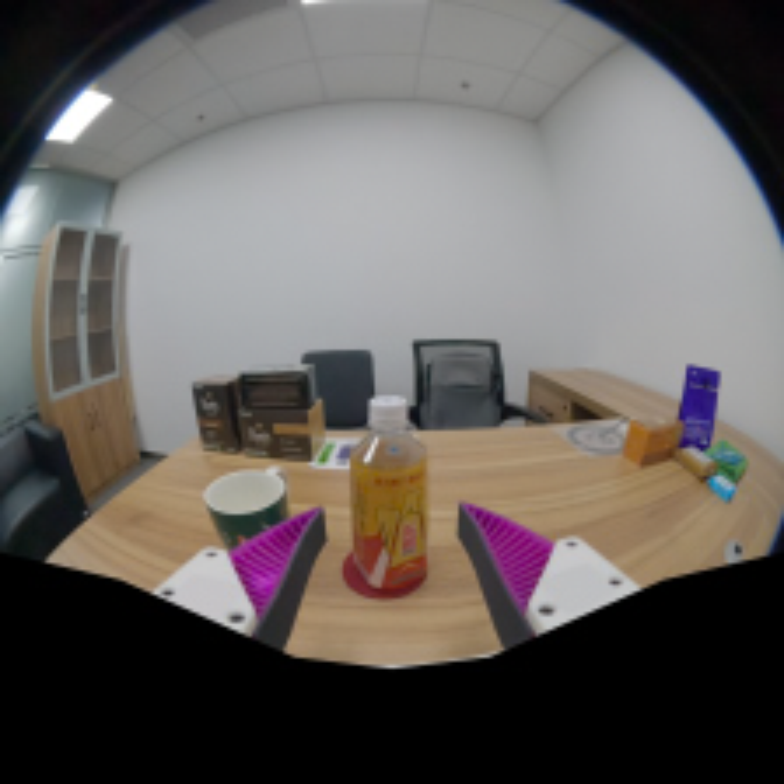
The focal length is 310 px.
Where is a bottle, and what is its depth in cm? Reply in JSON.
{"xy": [386, 467], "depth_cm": 21.9}
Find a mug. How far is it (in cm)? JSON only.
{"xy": [246, 495], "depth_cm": 30.9}
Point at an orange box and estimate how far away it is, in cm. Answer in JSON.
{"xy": [649, 442], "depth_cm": 41.4}
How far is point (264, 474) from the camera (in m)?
0.310
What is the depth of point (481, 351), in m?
1.392
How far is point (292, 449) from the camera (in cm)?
53.8
